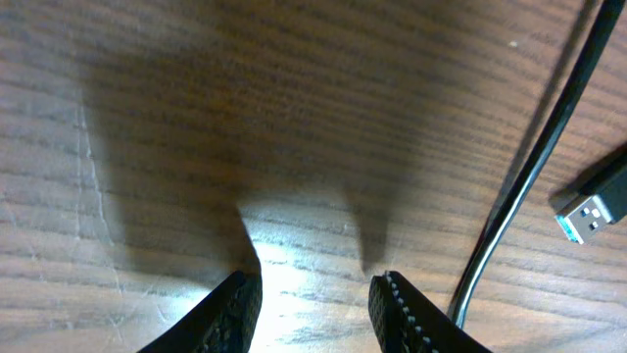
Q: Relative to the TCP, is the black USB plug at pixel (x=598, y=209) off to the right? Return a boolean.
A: True
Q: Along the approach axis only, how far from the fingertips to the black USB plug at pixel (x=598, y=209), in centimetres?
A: 1.9 centimetres.
